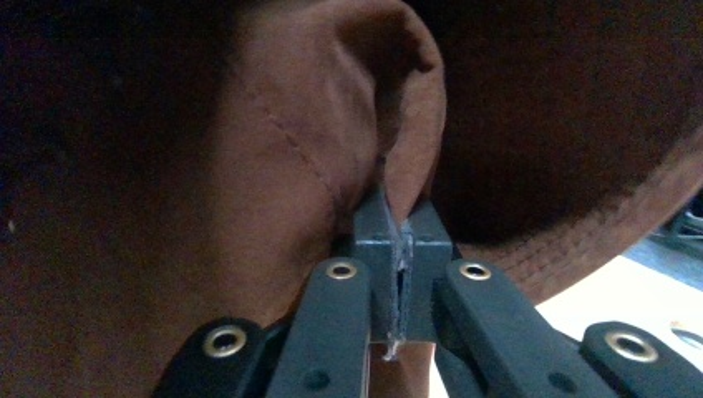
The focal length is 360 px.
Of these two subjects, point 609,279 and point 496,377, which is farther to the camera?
point 609,279

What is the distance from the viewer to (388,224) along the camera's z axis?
8.9cm

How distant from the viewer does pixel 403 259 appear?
0.084m

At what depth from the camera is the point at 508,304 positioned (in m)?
0.062

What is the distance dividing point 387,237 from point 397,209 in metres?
0.014

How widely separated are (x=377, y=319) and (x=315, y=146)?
1.95 inches

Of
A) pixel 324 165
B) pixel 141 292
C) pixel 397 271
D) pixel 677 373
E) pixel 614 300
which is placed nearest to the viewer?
pixel 677 373

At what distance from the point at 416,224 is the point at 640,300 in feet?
1.590

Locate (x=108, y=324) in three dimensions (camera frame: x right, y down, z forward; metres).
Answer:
(-0.095, 0.049, 0.140)

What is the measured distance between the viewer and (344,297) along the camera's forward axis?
0.215 feet

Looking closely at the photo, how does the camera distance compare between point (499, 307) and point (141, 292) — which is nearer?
point (499, 307)

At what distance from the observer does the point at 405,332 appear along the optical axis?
0.085m

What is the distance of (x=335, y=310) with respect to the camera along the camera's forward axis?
0.062 m

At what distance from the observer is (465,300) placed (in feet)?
0.211

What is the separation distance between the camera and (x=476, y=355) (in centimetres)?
5.7

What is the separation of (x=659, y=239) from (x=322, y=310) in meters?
2.076

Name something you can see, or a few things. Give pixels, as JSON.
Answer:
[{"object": "brown cloth", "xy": [290, 166]}]

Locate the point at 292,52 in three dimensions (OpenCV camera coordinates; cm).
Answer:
(-1.6, -3.9, 9.6)
